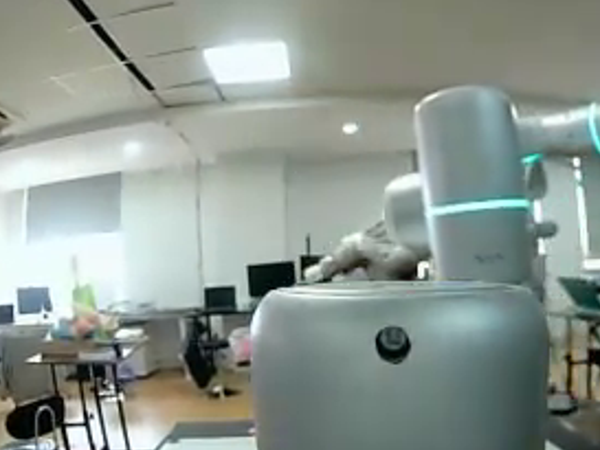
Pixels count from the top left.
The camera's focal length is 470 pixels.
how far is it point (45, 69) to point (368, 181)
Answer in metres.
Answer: ~3.37 m
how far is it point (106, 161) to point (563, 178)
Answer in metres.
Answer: ~5.04 m
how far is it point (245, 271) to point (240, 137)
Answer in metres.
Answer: ~1.38 m
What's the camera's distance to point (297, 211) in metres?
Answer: ~4.88 m
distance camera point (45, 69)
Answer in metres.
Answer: ~2.99 m
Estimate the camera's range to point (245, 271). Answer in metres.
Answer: ~4.80 m
